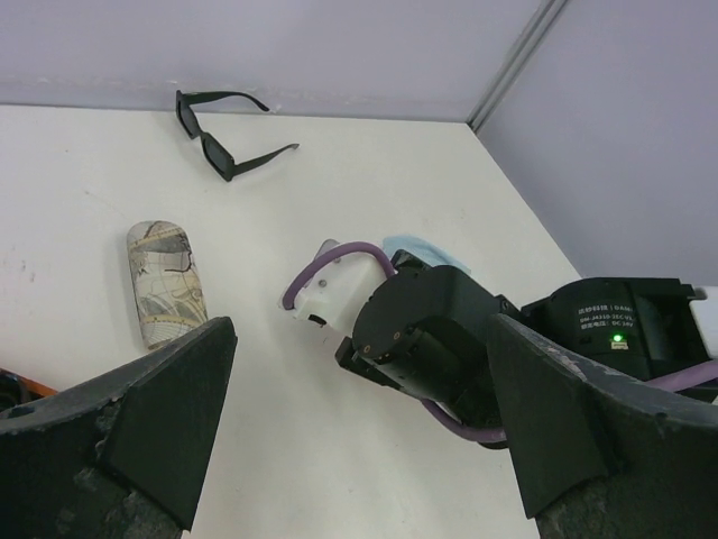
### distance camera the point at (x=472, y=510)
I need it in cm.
About 44.7cm.

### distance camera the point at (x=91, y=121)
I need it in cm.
About 55.4cm.

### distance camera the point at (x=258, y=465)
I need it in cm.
About 39.7cm.

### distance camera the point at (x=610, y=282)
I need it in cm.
About 22.9cm.

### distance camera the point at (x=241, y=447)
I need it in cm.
About 40.0cm.

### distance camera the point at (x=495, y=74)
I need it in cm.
About 87.7cm.

